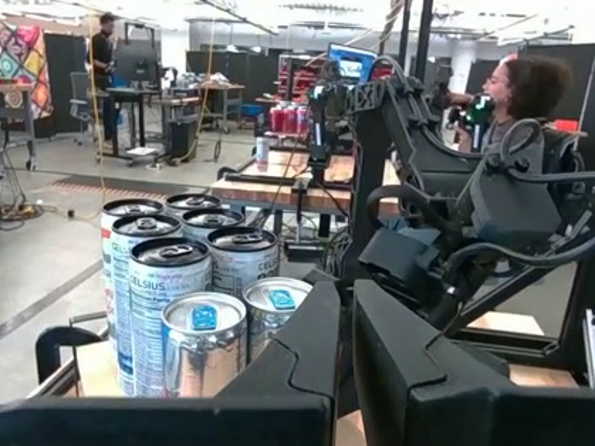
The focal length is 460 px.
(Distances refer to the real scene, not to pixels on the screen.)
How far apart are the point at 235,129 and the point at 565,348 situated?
5417mm

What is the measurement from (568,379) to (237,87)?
5181mm

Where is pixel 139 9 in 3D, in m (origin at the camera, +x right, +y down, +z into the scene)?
(-1.862, -2.524, 5.417)

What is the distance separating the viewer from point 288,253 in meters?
2.769

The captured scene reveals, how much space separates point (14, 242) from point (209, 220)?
3.813m

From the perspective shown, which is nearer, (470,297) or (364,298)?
(364,298)

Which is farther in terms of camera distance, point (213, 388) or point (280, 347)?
point (213, 388)

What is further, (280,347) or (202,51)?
(202,51)

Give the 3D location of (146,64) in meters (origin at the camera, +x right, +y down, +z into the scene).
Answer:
(-1.797, -1.890, 5.484)

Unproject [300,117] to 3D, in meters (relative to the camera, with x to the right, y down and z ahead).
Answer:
(0.014, -0.528, 2.301)

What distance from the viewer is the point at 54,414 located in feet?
0.115

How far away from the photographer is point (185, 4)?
534.0 cm

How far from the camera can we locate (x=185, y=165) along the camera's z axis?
5.640m

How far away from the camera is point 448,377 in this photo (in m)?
0.062

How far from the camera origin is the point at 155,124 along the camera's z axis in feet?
19.457

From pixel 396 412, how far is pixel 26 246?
402.3cm

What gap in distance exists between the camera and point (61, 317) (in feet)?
8.256

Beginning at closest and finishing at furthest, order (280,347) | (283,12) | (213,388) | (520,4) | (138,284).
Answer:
1. (280,347)
2. (213,388)
3. (138,284)
4. (520,4)
5. (283,12)

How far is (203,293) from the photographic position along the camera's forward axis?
12.01 inches

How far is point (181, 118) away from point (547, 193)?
18.002ft

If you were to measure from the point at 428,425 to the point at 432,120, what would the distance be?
52.5 cm

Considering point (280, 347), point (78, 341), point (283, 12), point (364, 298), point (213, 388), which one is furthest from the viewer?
point (283, 12)

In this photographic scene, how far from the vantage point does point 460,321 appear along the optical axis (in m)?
0.767
